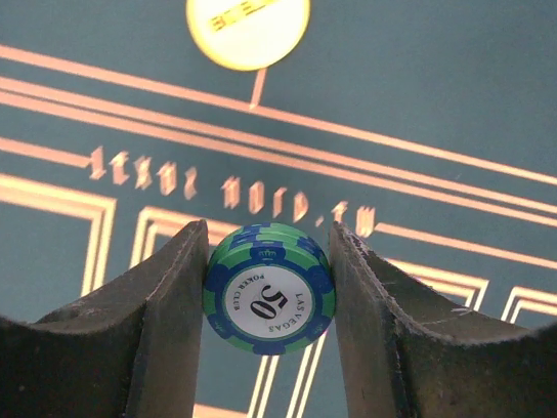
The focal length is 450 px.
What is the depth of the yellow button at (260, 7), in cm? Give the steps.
True size ≈ 5.1 cm
Edge pixels: (186, 7), (309, 7)
Size in pixels = 309 - 186 = 123 px
Depth = focal length × true size / size in pixels = 450 × 5.1 / 123 = 18.7 cm
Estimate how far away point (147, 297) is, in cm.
8.4
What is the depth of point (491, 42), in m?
0.19
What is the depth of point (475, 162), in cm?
20.2
